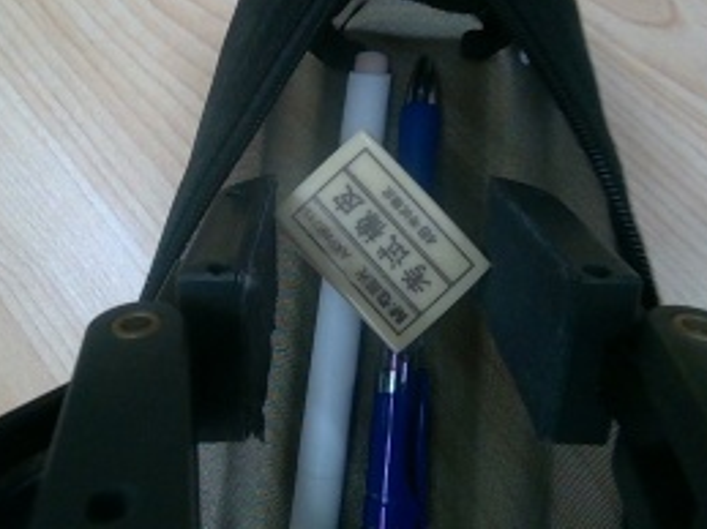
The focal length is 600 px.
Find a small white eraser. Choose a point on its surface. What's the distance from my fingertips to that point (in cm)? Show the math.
Where the fingertips would meet: pixel (368, 235), depth ≈ 11.2 cm
Small white eraser: pixel (380, 241), depth ≈ 10.9 cm
Ahead = object depth − fingertip depth = 10.9 − 11.2 = -0.3 cm
Right of the fingertips ≈ 0.2 cm
Down from the fingertips ≈ 0.1 cm
Straight-line distance = √(ahead² + right² + down²) = √((-0.3)² + 0.2² + 0.1²) = 0.4 cm
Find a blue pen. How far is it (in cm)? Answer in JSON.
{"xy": [405, 454], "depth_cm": 15.6}
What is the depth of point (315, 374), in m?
0.158
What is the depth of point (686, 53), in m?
0.175
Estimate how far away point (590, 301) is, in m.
0.072
